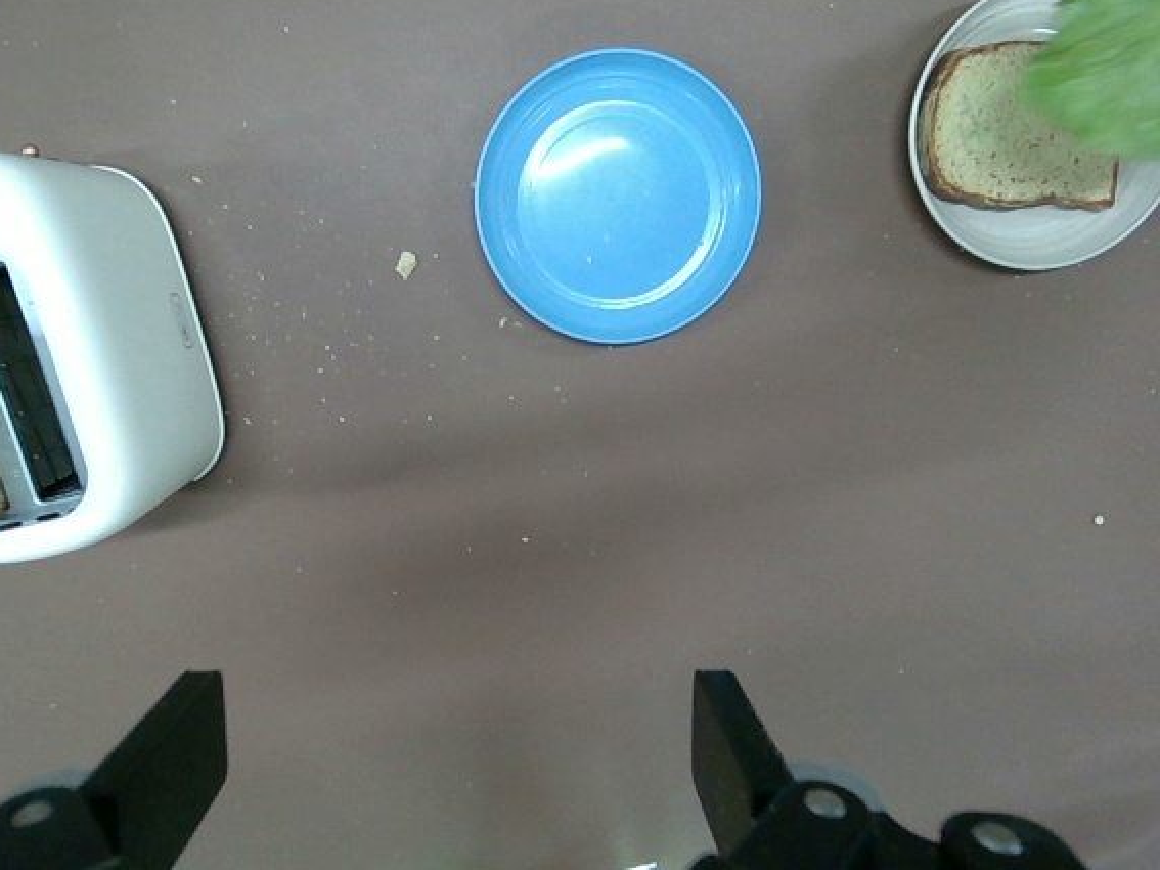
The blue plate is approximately 19.8 centimetres in width.
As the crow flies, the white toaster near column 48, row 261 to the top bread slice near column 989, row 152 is 60.0 centimetres.
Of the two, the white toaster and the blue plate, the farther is the blue plate.
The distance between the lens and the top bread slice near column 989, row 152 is 55.0 centimetres.
